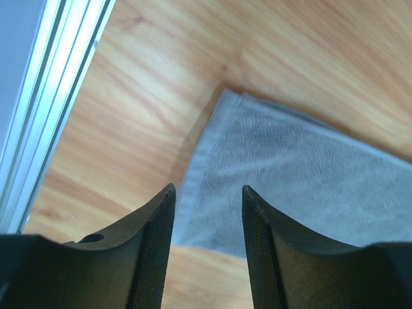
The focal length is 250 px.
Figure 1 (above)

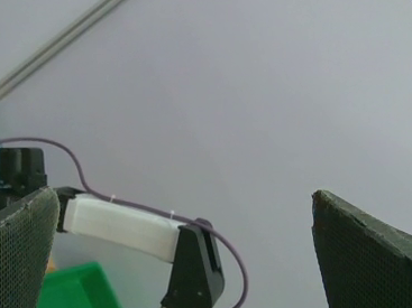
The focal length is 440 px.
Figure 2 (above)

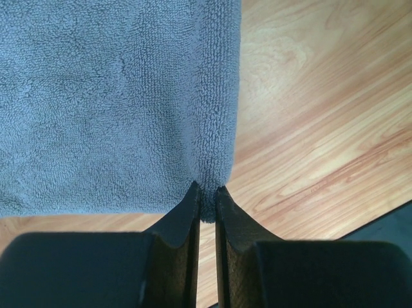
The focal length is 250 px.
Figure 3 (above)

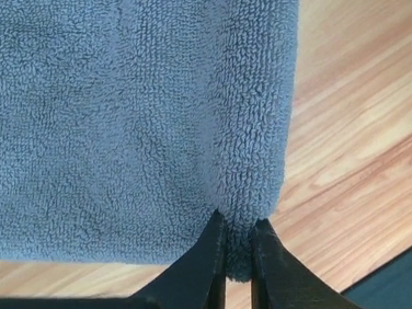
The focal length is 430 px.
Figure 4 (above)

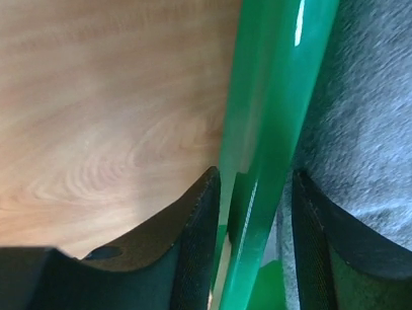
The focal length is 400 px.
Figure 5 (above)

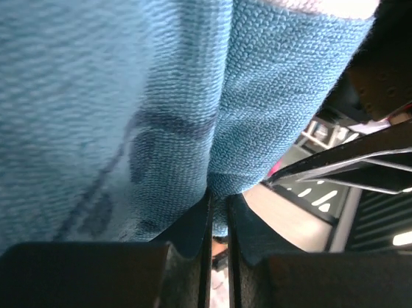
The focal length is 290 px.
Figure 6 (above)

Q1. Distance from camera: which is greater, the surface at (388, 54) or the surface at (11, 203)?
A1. The farther one is the surface at (388, 54).

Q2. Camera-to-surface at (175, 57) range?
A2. It's 77mm away.

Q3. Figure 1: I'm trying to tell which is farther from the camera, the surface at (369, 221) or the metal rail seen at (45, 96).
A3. The surface at (369, 221) is the farther one.

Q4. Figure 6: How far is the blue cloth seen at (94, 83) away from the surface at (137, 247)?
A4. About 47mm apart.

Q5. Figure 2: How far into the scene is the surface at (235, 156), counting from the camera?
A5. 941mm from the camera.

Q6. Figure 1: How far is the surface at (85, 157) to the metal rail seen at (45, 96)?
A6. Estimated: 60mm.

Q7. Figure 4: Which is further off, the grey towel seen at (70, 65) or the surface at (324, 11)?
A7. The surface at (324, 11) is the farther one.

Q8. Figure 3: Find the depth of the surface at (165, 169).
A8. Estimated at 173mm.

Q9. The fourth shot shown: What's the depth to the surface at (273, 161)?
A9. Around 137mm.

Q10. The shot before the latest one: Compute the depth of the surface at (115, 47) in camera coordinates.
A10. The depth is 136mm.

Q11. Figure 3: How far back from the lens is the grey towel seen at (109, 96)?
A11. The depth is 160mm.

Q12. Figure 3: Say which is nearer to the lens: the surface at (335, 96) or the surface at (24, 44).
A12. The surface at (24, 44) is nearer the lens.

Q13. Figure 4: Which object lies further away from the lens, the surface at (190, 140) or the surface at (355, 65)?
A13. The surface at (355, 65) sits farther back.

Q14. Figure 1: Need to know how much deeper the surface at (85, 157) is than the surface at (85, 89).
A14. Roughly 35mm farther from the camera.

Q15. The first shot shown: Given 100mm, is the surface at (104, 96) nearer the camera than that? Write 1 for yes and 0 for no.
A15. 0

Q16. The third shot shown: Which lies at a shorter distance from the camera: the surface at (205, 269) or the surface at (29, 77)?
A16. The surface at (29, 77), it seems.

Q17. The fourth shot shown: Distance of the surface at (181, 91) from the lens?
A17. Maybe 154mm.

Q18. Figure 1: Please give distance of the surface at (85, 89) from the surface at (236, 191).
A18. Roughly 156mm.

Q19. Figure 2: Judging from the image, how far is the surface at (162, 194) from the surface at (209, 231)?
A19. approx 360mm

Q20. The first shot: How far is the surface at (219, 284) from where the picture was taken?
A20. Roughly 341mm from the viewpoint.

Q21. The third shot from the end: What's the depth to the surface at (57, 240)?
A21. It's about 171mm away.

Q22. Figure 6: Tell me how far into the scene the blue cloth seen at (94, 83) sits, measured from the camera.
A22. That's 68mm.

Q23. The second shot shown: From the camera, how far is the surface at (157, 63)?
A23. 995mm or so.

